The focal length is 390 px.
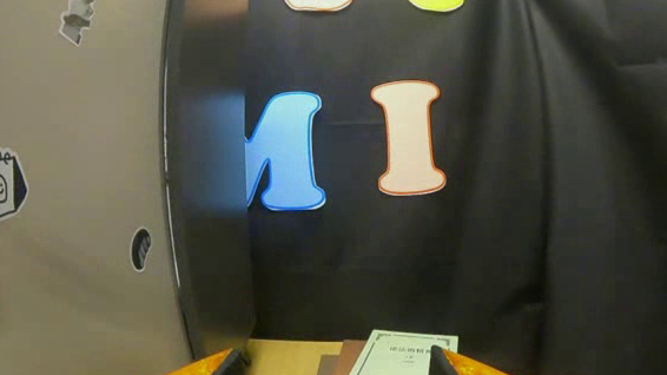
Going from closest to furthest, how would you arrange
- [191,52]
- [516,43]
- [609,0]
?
[191,52], [609,0], [516,43]

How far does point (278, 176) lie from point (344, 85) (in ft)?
0.933

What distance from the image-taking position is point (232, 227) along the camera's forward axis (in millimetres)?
593

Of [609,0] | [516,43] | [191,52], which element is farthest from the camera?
[516,43]

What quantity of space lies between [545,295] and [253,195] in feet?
2.313

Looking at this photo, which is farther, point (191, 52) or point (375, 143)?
point (375, 143)

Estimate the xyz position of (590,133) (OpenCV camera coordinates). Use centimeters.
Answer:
(52.0, -12.8, 62.3)

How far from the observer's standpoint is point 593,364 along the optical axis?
56.3cm

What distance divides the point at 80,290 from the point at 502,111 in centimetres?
88.8

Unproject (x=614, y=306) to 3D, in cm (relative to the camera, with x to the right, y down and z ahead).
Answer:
(55.7, 26.0, 55.3)

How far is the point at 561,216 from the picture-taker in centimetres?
66.9

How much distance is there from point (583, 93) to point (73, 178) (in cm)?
84.8

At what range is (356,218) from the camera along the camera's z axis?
855mm

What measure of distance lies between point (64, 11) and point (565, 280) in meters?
0.890

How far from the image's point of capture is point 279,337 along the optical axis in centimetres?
86.4

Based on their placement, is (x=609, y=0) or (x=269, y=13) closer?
(x=609, y=0)

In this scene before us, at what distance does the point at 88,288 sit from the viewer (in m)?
0.237

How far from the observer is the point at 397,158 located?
85.0 cm

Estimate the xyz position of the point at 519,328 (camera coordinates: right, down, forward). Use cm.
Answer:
(44.9, 38.3, 76.7)

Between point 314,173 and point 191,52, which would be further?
point 314,173

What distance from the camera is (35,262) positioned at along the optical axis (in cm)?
18.0

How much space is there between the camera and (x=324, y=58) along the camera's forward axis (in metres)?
0.843

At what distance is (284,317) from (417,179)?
0.497m
